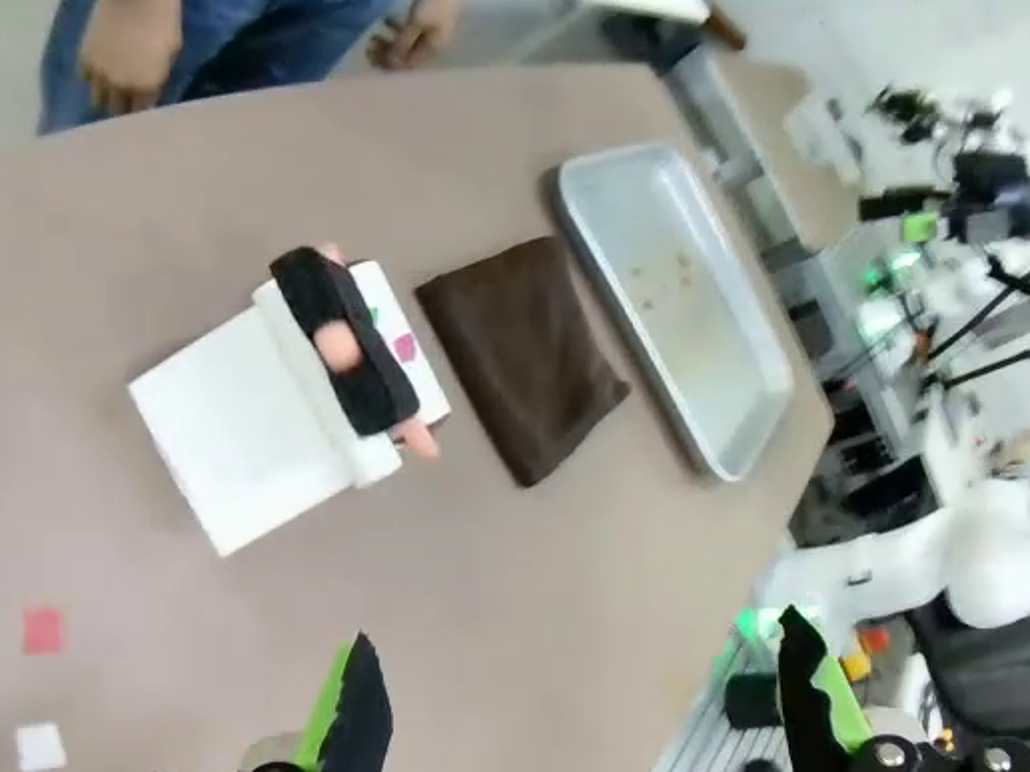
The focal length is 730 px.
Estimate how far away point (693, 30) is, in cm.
312.5
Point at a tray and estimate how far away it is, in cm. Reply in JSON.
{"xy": [647, 232], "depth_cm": 78.5}
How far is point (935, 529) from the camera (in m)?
0.846
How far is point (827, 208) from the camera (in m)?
2.068
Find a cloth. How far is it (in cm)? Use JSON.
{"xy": [506, 316], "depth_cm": 55.6}
